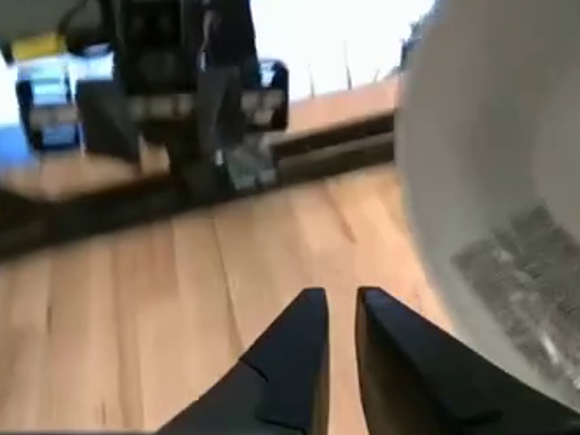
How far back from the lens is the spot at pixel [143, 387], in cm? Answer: around 46.1 cm
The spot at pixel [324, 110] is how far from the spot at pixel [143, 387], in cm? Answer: around 42.5 cm
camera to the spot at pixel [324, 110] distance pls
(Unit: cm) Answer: around 73.6 cm
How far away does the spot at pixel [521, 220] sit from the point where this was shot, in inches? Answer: around 6.6 in
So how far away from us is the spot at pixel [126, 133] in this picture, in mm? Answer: around 368 mm
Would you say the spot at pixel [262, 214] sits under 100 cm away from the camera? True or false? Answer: true
